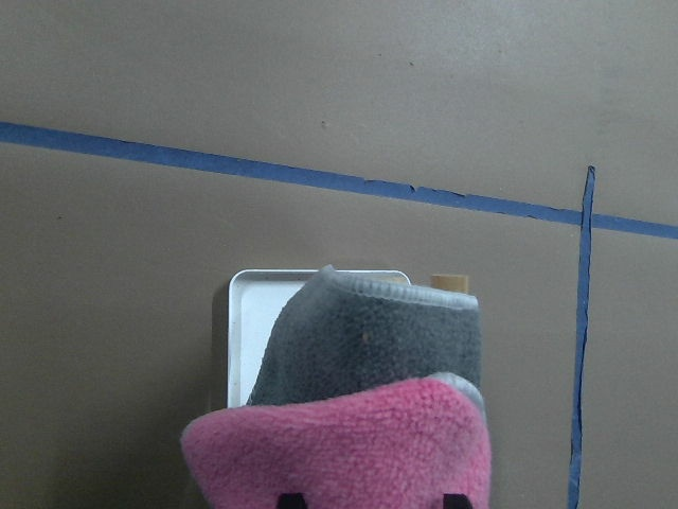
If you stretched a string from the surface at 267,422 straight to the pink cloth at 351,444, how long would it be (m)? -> 0.029 metres
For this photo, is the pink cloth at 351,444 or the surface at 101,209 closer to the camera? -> The pink cloth at 351,444
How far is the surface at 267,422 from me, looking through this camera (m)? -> 0.158 metres
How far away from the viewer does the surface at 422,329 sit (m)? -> 0.159 metres
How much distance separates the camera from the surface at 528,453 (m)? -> 0.325 metres
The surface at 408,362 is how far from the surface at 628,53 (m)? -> 0.338 metres
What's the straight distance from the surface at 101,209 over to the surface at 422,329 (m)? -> 0.184 metres
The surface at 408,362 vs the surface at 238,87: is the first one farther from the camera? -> No
